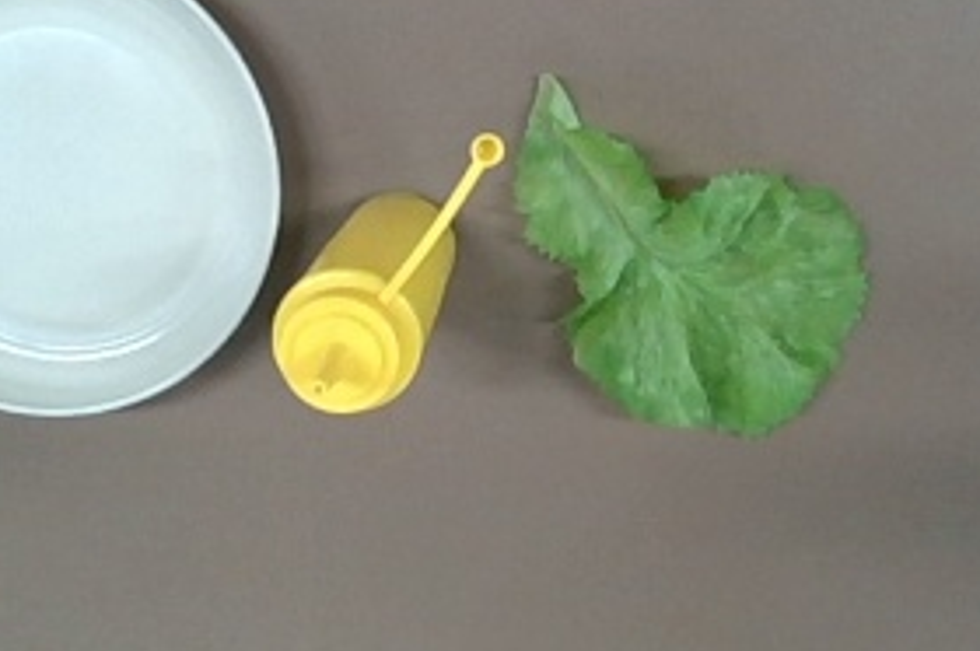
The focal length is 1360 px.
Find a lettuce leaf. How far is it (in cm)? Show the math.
Location: (722, 299)
Endpoints: (521, 215), (841, 348)
Apparent size = sqrt((841 - 521)**2 + (348 - 215)**2) = 347 px
True size ~ 14.2 cm
Depth = focal length * true size / apparent size = 1360 * 14.2 / 347 = 55.7 cm
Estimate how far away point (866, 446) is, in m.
0.572
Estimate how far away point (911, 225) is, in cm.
55.0
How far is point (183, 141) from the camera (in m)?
0.550
